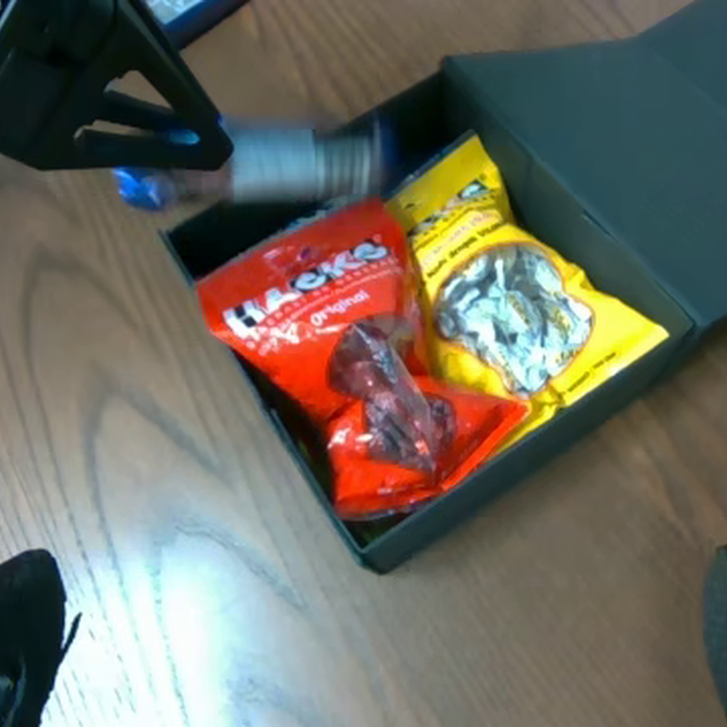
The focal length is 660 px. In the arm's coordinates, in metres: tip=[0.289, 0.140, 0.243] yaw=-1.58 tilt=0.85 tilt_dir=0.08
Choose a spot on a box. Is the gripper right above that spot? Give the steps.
Box: pixel (705, 164)
Spot straight below the gripper: (427, 634)
Error right in the picture ≈ 0.168 m
Error up in the picture ≈ 0.249 m
Picture right, in the arm's axes = (cos(yaw), sin(yaw)) = (cos(-1.58), sin(-1.58)) = (-0.009, -1.000)
Picture up, in the arm's axes = (-sin(yaw), cos(yaw)) = (1.000, -0.009)
Move = error right × picture right + error up × picture up = 0.168 × (-0.009, -1.000) + 0.249 × (1.000, -0.009) = (0.247, -0.170) m
Goal = tip + move = (0.289, 0.140) + (0.247, -0.170) = (0.536, -0.030) m
Distance to move = √(0.247² + (-0.170)²) = 0.300 m
Lined up (within 0.02 m)? 0.300 ≥ 0.02, so no
